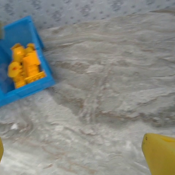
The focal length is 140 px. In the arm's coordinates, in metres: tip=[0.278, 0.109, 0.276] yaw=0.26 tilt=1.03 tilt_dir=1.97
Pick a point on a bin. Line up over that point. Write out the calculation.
Bin: at (23, 91)
Spot straight below the gripper: (100, 166)
Gap right in the picture ≈ -0.184 m
Gap up in the picture ≈ 0.184 m
Picture right, in the arm's axes = (cos(yaw), sin(yaw)) = (cos(0.26), sin(0.26)) = (0.966, 0.257)
Picture up, in the arm's axes = (-sin(yaw), cos(yaw)) = (-0.257, 0.966)
Move = gap right · picture right + gap up · picture up = -0.184 · (0.966, 0.257) + 0.184 · (-0.257, 0.966) = (-0.225, 0.130) m
New position = tip + move = (0.278, 0.109) + (-0.225, 0.130) = (0.053, 0.239) m
Length of the move = √((-0.225)² + 0.130²) = 0.260 m
Lined up already (within 0.02 m)? 0.260 ≥ 0.02, so no
